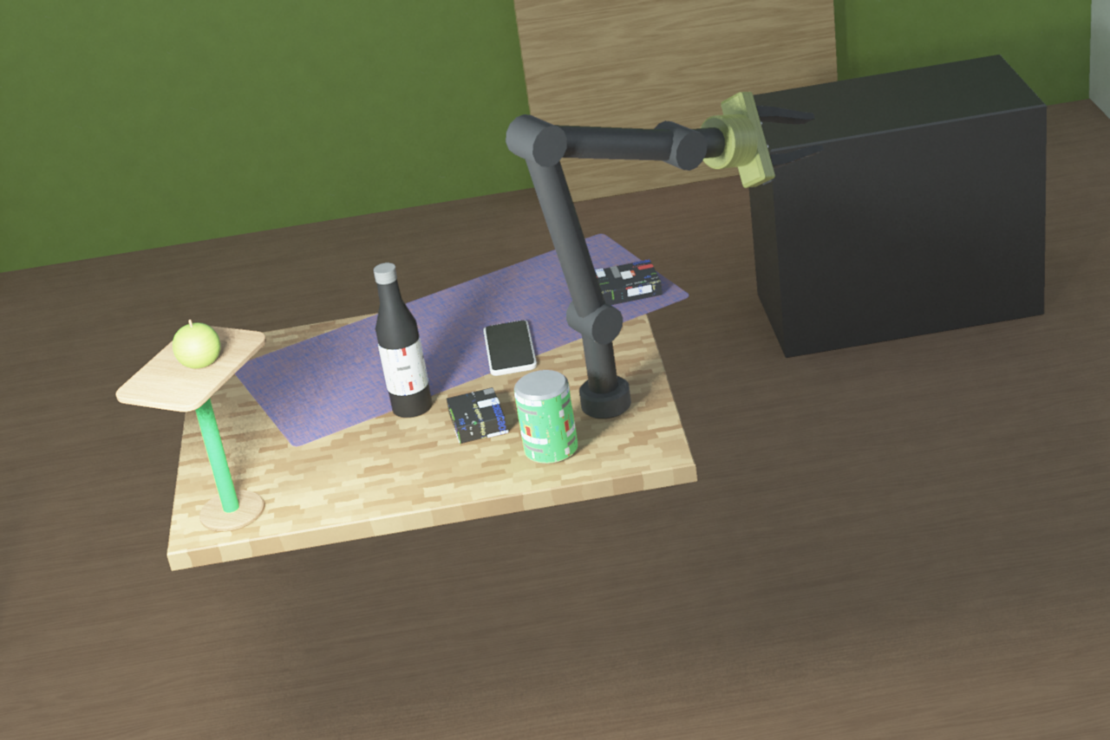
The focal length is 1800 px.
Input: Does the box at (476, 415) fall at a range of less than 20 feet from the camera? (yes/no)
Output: yes
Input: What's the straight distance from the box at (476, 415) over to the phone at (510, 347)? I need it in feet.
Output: 0.7 feet
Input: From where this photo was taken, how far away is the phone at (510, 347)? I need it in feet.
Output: 9.0 feet
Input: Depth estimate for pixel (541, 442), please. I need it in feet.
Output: 8.0 feet
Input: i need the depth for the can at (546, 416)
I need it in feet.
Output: 7.9 feet
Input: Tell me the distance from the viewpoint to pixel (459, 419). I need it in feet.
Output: 8.3 feet
